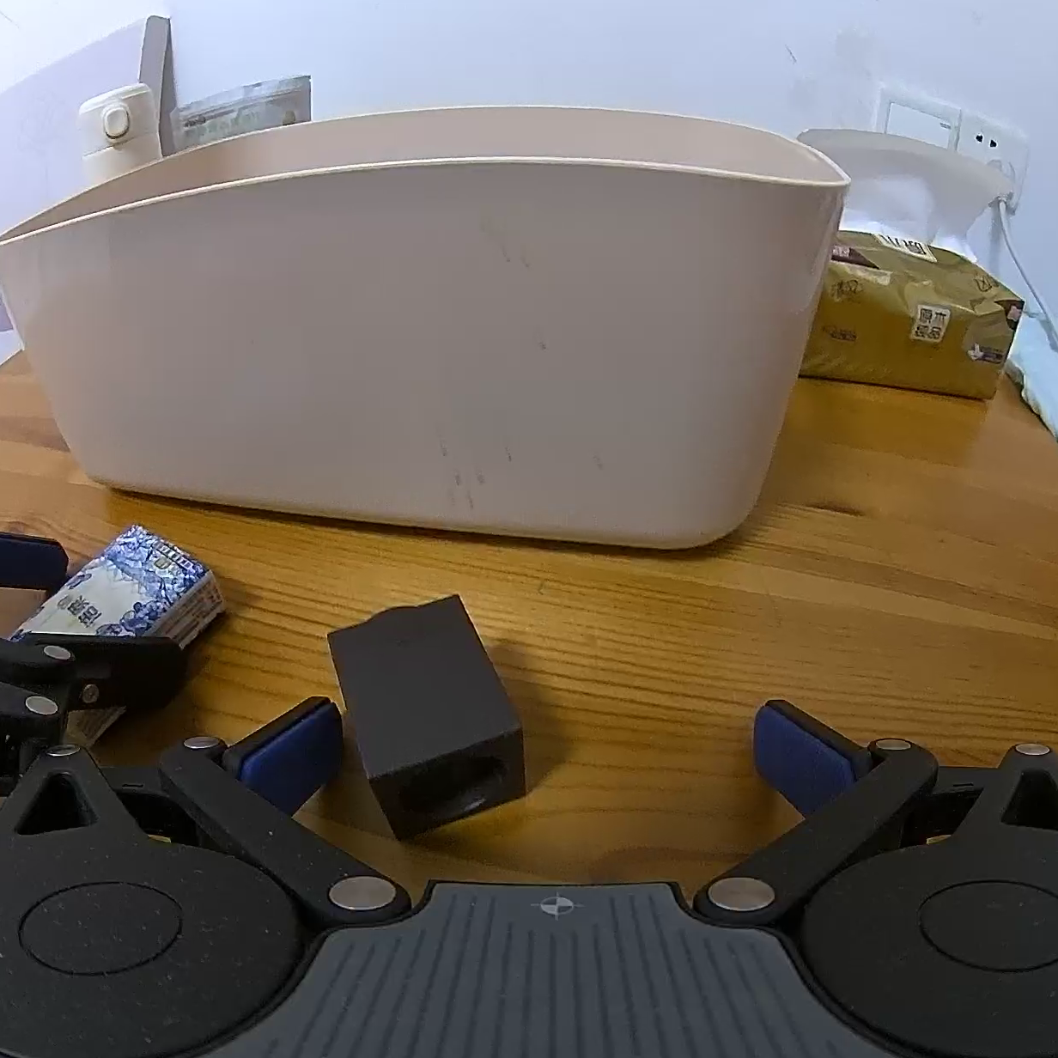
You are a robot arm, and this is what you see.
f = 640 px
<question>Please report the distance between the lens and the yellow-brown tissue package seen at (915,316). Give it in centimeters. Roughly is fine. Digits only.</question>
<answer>26</answer>
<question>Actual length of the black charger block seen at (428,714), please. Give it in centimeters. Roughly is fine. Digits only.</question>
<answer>5</answer>
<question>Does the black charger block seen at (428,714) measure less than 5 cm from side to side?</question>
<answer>Yes.</answer>
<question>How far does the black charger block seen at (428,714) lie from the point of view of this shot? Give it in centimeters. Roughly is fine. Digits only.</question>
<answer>12</answer>
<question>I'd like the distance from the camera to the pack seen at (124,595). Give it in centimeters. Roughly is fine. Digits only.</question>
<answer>16</answer>
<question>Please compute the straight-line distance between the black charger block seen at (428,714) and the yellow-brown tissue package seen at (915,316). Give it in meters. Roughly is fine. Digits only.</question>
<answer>0.29</answer>
